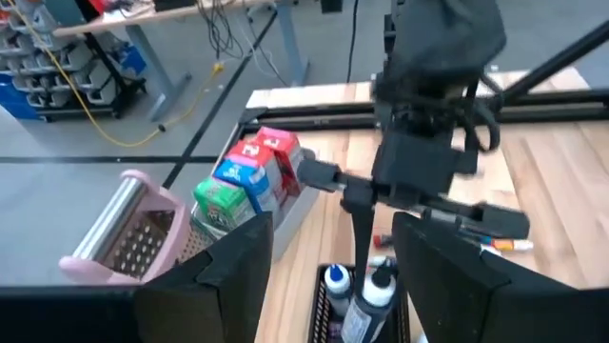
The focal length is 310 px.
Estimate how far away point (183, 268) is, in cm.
6.7
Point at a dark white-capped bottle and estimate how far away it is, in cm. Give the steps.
Pixel: (371, 306)
Opposite edges: (352, 299), (386, 315)
Size in pixels = √((386 − 352)² + (315 − 299)²) = 38 px
Physical size ≈ 3.7 cm
Distance = focal length × physical size / size in pixels = 310 × 3.7 / 38 = 30.2 cm
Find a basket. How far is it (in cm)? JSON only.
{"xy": [324, 325], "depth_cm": 39.3}
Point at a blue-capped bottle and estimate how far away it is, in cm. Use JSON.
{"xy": [337, 279], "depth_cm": 34.6}
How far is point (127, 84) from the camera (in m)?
2.85
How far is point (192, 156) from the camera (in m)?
2.20
